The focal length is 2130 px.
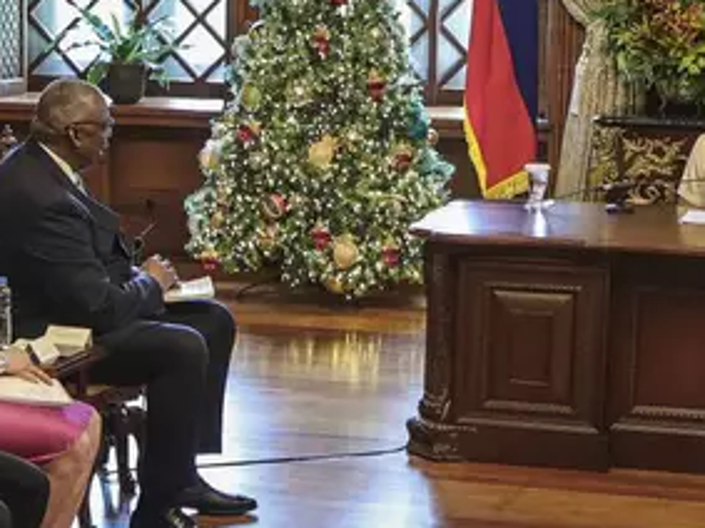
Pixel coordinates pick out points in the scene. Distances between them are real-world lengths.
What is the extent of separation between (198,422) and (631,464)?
1545 mm

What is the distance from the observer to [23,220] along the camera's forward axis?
17.9 feet

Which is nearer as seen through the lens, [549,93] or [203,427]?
[203,427]

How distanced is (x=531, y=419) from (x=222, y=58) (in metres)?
4.40

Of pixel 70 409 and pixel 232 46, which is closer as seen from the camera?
pixel 70 409

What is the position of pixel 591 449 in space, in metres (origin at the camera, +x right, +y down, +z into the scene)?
(0.74, 0.58, 6.70)

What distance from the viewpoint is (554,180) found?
965 cm

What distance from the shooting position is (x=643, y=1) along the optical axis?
918 cm

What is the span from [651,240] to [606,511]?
89 centimetres

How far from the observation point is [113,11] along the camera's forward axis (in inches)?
426

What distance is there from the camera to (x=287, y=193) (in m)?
9.51

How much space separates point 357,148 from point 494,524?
140 inches

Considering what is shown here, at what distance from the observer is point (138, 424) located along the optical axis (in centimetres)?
620

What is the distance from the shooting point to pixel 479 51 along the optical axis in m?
9.04

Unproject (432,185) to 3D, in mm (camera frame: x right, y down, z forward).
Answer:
(353, -349, 9546)

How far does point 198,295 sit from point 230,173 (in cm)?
349

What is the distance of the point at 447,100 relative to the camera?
10489mm

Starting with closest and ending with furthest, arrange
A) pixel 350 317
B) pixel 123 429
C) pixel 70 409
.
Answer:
pixel 70 409
pixel 123 429
pixel 350 317

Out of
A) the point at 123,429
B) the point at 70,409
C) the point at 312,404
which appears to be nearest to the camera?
the point at 70,409

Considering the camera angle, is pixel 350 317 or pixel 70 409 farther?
pixel 350 317

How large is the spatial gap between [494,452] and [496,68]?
2.65m

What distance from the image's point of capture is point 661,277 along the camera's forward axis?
6.68 meters

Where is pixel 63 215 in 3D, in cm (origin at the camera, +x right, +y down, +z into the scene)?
(-75, -13, 549)
